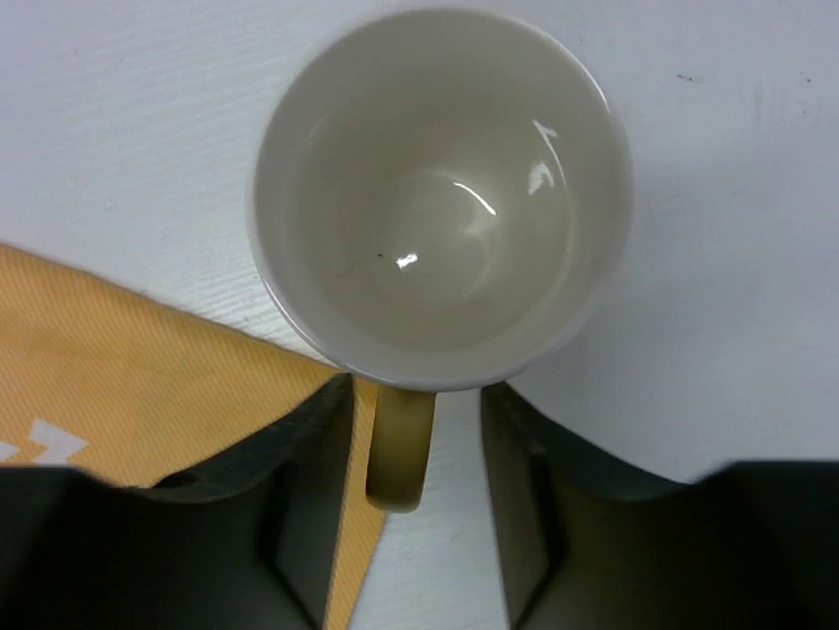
I'm about to grab the cup. How wide is it? (in centimeters) Just the number. 7.4
